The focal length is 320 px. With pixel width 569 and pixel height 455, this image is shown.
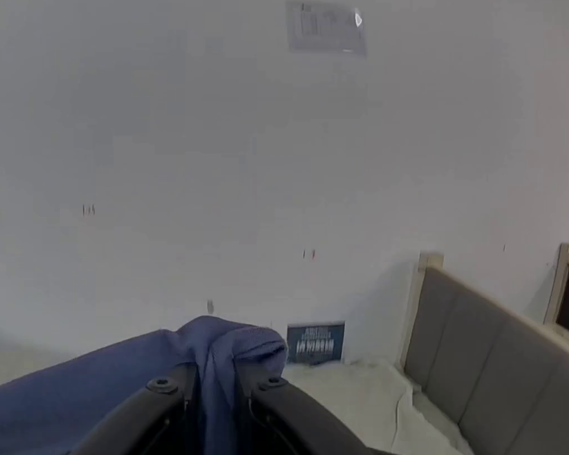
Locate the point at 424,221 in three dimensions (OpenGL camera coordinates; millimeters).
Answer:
(429, 19, -923)

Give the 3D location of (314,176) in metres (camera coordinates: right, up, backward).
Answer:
(0.081, 0.135, -0.843)

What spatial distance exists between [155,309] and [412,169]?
2.774 ft

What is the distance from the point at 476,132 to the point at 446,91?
166mm

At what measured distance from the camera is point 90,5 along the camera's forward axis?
64.5cm

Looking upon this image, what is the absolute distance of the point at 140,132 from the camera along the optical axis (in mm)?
745

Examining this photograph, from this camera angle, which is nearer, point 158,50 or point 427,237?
point 158,50

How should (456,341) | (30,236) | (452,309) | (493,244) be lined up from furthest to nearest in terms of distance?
(493,244) → (30,236) → (452,309) → (456,341)

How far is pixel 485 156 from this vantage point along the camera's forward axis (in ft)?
3.04

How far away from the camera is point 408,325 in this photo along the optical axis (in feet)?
2.92

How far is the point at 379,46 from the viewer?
81.1cm

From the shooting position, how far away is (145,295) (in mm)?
823

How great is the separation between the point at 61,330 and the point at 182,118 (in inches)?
29.77

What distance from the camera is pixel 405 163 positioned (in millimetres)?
881

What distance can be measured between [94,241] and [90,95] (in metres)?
0.41

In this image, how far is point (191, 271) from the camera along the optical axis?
0.83 meters

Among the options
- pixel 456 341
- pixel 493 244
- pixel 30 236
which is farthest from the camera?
pixel 493 244

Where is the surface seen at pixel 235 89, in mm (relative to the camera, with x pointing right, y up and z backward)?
(-117, 359, -769)

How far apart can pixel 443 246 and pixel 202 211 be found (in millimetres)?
745

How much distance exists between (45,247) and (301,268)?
757mm

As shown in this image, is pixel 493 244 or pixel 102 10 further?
pixel 493 244

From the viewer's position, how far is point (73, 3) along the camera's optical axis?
0.63m
